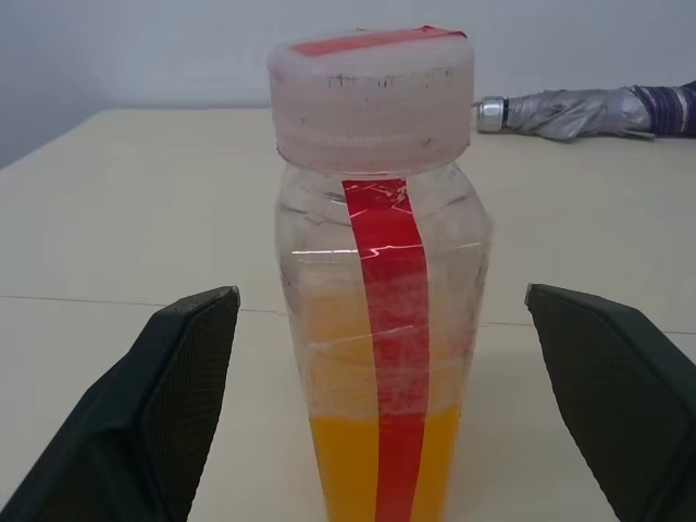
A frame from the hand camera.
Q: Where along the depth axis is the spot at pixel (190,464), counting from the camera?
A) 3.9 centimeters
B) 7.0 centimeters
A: B) 7.0 centimeters
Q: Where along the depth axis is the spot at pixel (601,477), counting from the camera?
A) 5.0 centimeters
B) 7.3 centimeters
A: B) 7.3 centimeters
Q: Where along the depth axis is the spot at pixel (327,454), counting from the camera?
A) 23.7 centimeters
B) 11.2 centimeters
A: B) 11.2 centimeters
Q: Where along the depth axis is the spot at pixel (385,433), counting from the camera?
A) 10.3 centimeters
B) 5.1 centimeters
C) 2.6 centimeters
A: A) 10.3 centimeters
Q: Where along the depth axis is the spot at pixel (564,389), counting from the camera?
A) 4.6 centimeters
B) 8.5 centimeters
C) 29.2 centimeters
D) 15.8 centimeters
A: B) 8.5 centimeters
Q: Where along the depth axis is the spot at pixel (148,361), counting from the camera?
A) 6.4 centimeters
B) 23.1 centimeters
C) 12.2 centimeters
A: A) 6.4 centimeters
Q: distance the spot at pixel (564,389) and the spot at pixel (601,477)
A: 1.7 centimeters.
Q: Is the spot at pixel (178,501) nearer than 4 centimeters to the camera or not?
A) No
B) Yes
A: A) No
